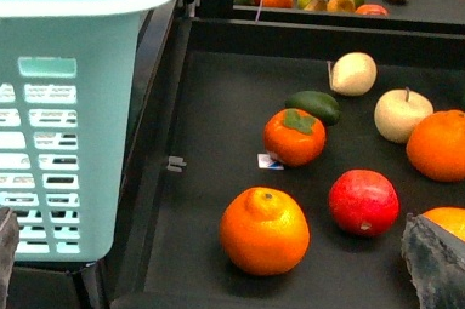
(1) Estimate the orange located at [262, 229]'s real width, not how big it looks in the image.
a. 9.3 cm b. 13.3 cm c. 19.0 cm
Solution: a. 9.3 cm
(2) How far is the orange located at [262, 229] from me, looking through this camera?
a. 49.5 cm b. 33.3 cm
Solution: a. 49.5 cm
